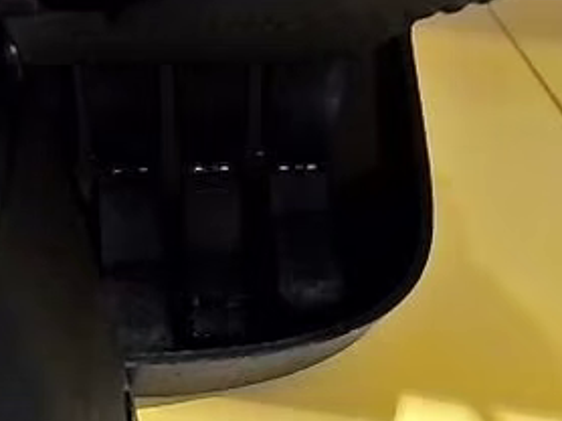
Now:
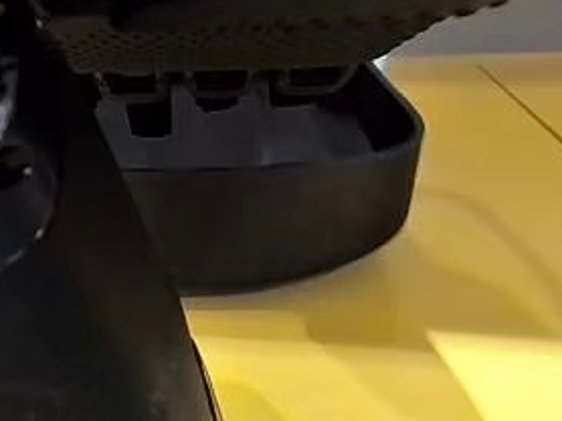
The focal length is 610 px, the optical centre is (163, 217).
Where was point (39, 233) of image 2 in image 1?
on the gripper
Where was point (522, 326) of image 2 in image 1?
[534, 406]
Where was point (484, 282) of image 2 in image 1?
[493, 337]
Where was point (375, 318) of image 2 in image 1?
[379, 382]
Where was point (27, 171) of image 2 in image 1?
on the gripper
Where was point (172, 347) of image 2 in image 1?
on the gripper
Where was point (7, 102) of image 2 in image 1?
on the gripper
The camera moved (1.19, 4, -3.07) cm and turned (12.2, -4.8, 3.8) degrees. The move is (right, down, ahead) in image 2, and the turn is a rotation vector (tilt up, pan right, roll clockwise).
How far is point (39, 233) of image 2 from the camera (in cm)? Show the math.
In image 1: it moves with the camera, so can't triangulate
Estimated depth ≈ 5.0 cm
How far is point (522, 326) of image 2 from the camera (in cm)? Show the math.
In image 1: (534, 406)
Lens distortion: small
Corrected for the turn = (534, 406) rotated by (-12.2, 4.8, -3.8) degrees = (667, 546)
Disparity in y = 546 - 326 = 220 px
Pixels from centre = 546 - 217 = 329 px
Depth = (focal length * move down - pixels from centre * move ahead) / disparity = (610 * 4 - 329 * (-3.07)) / 220 = (2440 - (-1010.03)) / 220 = 3450.03 / 220 = 15.7 cm
